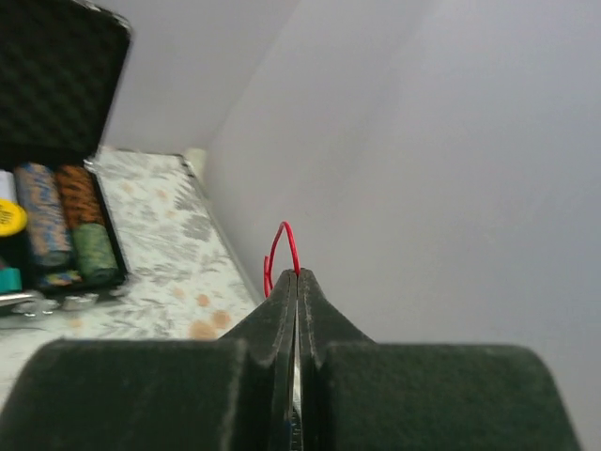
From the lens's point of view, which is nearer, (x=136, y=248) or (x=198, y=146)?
(x=136, y=248)

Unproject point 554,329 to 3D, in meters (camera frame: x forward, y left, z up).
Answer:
(0.370, -0.258, -0.101)

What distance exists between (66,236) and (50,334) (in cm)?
11.3

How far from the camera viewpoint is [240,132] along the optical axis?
704 millimetres

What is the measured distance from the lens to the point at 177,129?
0.692m

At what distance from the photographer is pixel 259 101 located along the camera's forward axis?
2.195 feet

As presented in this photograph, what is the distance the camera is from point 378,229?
0.511 metres

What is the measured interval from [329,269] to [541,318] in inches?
11.01

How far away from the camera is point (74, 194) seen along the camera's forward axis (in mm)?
479

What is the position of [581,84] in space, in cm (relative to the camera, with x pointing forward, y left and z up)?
(36.1, -27.8, 14.4)

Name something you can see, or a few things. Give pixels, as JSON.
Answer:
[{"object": "red cable", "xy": [293, 250]}]

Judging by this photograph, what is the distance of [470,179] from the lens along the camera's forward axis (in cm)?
43.3

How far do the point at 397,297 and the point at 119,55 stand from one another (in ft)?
1.545

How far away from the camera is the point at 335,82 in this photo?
55.3cm

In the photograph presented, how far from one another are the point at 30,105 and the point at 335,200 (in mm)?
413

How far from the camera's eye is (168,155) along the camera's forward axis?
0.717 meters

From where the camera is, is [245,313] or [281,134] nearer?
[245,313]
